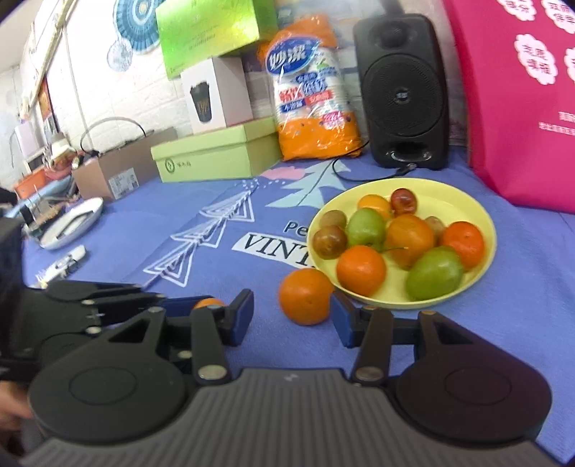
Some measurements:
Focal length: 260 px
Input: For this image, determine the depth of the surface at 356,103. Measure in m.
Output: Somewhere near 0.450 m.
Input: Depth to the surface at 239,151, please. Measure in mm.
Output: That's 433 mm.
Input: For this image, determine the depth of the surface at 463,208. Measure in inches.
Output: The camera is 9.5 in from the surface at 463,208.
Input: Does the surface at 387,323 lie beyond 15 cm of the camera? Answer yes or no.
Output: No.
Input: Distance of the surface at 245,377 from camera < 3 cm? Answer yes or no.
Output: No.
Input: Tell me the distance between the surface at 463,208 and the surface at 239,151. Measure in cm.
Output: Best guess: 34.8 cm.
